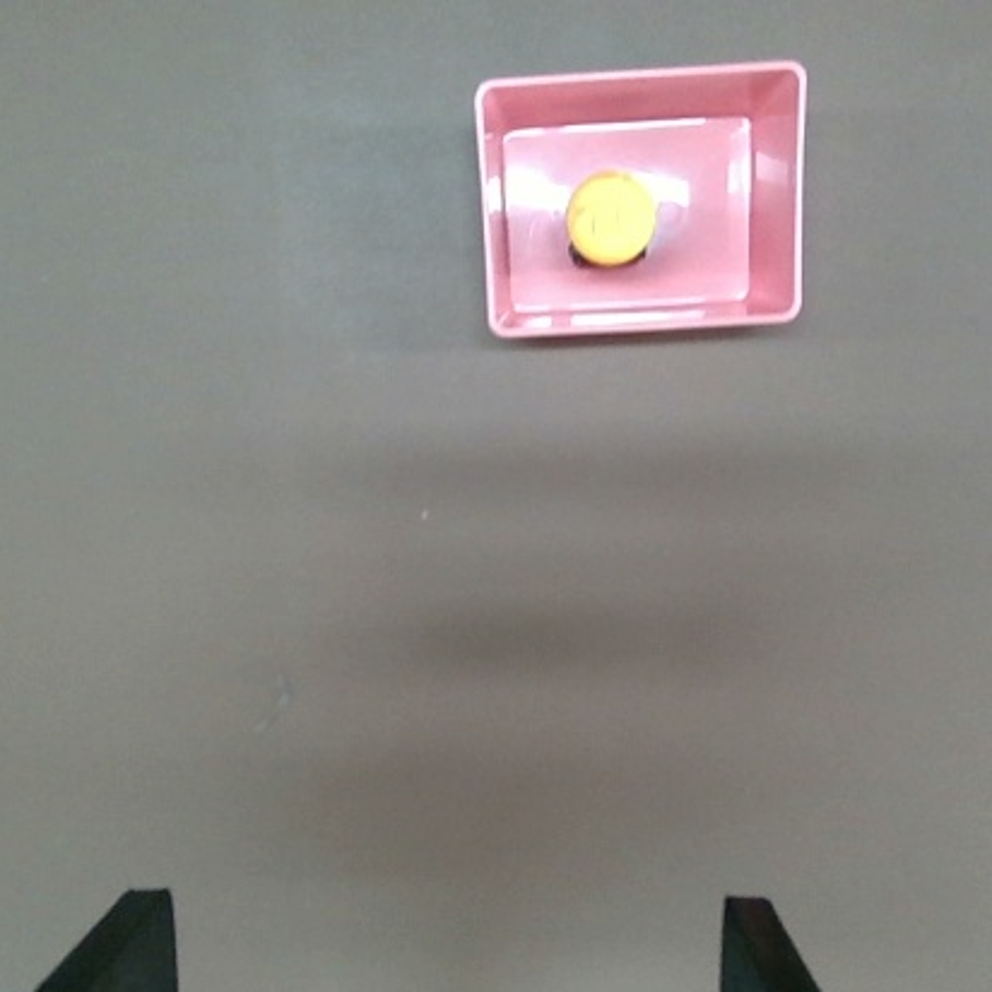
How far apart are the jaw tips and the yellow button? Use centimetres. Leave out the unit.
33.0
